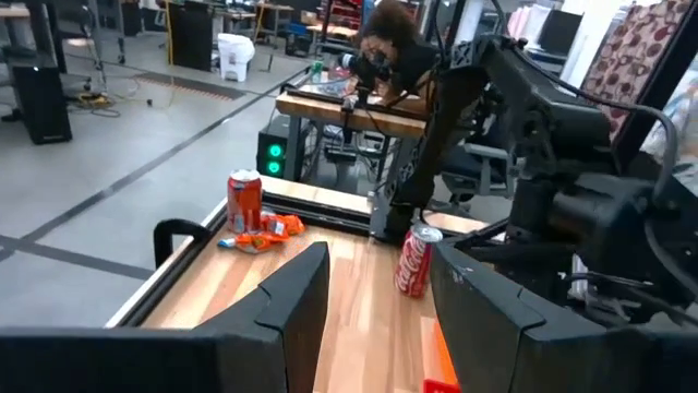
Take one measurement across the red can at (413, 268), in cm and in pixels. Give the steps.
Real size ≈ 13.1 cm
Edges: (406, 293), (428, 225)
Size in pixels = √((428 − 406)² + (293 − 225)²) = 71 px
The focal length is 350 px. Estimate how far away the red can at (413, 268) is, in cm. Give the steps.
Depth = focal length × real size / size in pixels = 350 × 13.1 / 71 = 64.6 cm
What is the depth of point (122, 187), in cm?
235.9
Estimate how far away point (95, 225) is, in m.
1.979
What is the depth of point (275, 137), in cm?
224.2
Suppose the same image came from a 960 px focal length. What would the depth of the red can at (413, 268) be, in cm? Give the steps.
Depth = focal length × real size / size in pixels = 960 × 13.1 / 71 = 177.1 cm
